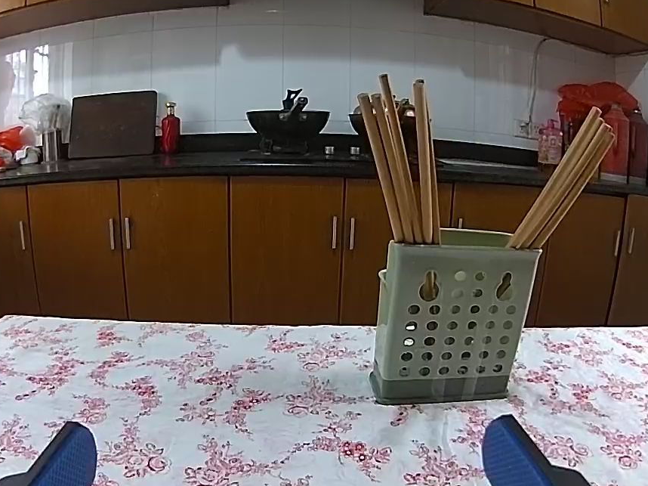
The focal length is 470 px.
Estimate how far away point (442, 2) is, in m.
1.560
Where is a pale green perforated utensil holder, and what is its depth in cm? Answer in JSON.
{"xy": [452, 345], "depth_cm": 36.3}
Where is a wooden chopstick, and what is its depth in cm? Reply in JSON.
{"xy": [365, 100], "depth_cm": 26.4}
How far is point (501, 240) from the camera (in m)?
0.381
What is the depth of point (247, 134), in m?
1.897
